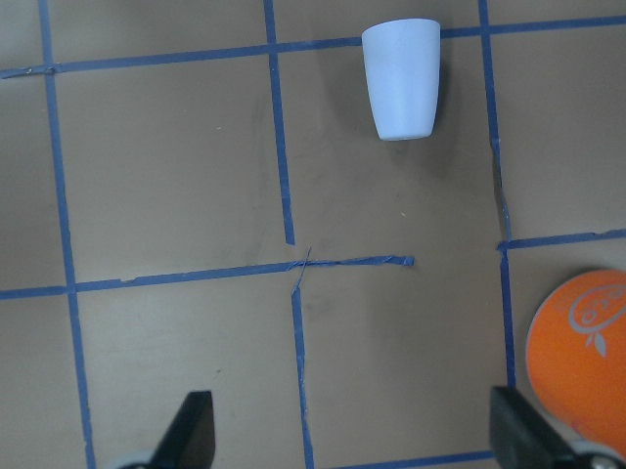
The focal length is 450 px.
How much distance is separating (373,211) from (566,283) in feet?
0.738

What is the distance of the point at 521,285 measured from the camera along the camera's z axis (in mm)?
513

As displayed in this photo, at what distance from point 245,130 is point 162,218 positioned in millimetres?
132

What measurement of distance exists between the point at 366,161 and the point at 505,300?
222mm

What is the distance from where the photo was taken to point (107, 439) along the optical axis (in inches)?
19.82

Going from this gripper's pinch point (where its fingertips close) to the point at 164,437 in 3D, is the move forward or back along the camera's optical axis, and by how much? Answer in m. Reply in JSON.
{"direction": "back", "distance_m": 0.043}

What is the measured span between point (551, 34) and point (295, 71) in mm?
287

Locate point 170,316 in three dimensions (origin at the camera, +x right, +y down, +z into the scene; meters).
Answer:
(-0.158, 0.088, 0.501)

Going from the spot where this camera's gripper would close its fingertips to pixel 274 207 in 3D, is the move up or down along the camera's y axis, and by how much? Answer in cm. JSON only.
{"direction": "up", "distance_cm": 8.9}

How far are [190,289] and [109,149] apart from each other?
0.175m

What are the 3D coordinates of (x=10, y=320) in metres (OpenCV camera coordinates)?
(-0.333, 0.093, 0.495)

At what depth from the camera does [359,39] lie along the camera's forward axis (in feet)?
1.637

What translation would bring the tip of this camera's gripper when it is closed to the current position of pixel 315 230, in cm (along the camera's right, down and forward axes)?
(-1.1, -6.5, 34.3)

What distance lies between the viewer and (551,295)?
498 millimetres

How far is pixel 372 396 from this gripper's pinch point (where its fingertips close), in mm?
376

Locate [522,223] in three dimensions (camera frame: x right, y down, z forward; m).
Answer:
(0.234, -0.015, 0.510)

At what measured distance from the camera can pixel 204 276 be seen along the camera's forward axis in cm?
50.0

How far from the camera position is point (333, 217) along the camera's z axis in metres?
0.503

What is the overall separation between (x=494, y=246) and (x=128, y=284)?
1.339 ft

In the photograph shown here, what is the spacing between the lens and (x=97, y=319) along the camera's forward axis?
1.634 feet

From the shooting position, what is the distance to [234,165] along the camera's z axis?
49.7 cm

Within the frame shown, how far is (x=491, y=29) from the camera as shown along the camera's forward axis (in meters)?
0.502
